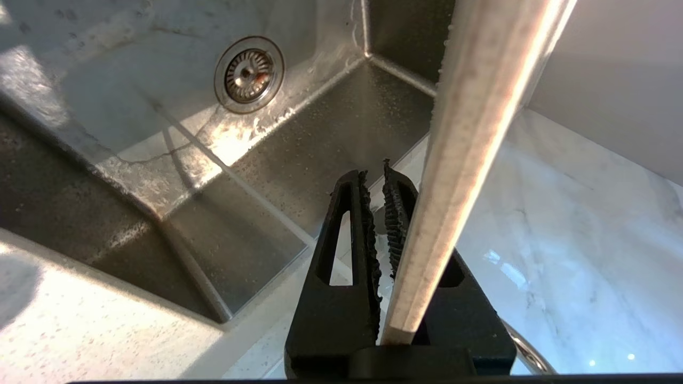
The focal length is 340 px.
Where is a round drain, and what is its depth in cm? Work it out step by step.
Location: (249, 70)
Edges: (231, 110), (266, 39)
Apparent span = sqrt((266 - 231)**2 + (110 - 39)**2) = 79 px
Real span ~ 11.4 cm
Distance = focal length * real span / apparent span = 340 * 11.4 / 79 = 49.1 cm
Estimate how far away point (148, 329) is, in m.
0.308
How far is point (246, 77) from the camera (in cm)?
49.6
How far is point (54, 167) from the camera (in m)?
0.346
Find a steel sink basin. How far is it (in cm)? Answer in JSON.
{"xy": [188, 219], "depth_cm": 52.0}
